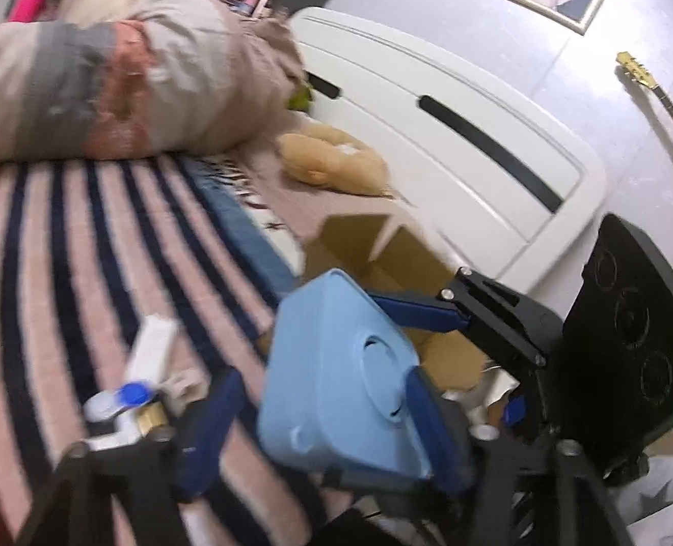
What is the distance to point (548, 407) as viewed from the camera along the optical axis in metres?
0.111

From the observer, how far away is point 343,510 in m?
0.247

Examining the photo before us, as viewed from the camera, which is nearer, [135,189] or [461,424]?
[461,424]

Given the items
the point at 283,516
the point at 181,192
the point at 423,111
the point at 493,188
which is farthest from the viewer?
the point at 423,111

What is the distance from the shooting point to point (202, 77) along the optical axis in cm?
43.6

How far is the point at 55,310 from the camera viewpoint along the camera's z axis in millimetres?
219

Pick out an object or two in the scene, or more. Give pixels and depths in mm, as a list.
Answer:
- cardboard box (391, 261): 407 mm

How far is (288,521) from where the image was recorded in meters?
0.209

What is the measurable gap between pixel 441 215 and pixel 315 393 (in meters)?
0.833

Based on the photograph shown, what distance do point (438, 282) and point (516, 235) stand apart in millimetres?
517

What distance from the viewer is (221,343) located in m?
0.325

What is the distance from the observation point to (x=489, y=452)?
75 mm

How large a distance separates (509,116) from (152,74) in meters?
0.876

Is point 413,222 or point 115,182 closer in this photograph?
point 115,182

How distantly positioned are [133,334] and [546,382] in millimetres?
341

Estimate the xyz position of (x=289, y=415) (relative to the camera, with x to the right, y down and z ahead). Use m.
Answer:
(-0.015, 0.045, 0.092)

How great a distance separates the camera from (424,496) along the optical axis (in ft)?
0.280

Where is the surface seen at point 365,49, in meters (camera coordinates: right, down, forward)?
(0.115, -0.840, 0.947)
